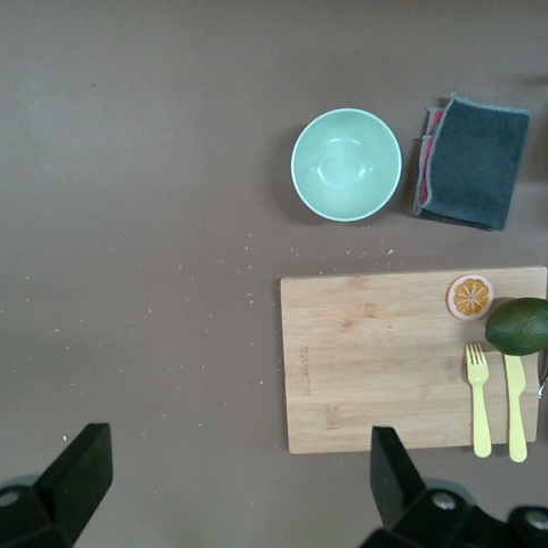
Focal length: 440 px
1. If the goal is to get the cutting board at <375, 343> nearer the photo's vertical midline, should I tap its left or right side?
right
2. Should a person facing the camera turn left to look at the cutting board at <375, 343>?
yes
